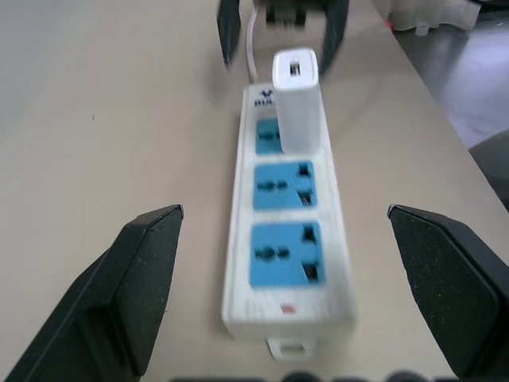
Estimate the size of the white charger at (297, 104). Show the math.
Physical span ≈ 5.9 cm
Opposite edges: (292, 50), (303, 153)
Span in pixels = √((303 - 292)² + (153 - 50)²) = 104 px
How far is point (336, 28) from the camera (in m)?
0.231
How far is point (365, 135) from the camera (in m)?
0.252
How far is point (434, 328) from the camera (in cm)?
7.9
